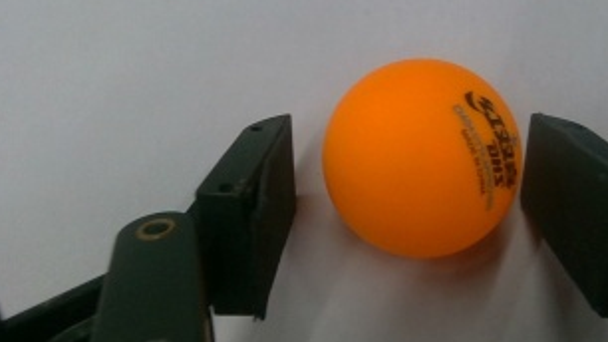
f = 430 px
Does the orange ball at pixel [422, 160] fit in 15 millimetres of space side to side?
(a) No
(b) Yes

a

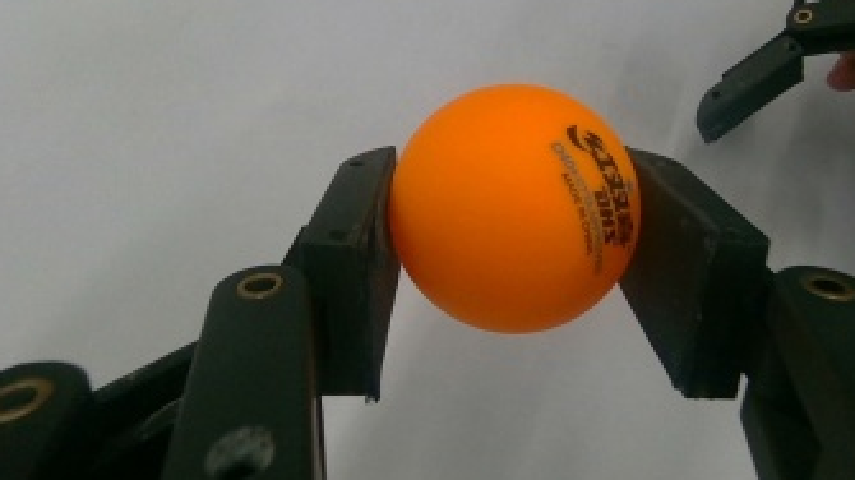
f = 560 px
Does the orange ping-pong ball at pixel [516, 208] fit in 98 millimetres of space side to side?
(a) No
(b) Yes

b

